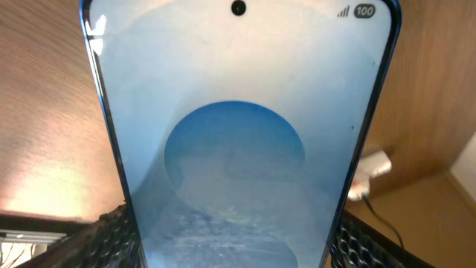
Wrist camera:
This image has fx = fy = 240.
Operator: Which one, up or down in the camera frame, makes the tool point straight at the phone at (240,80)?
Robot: up
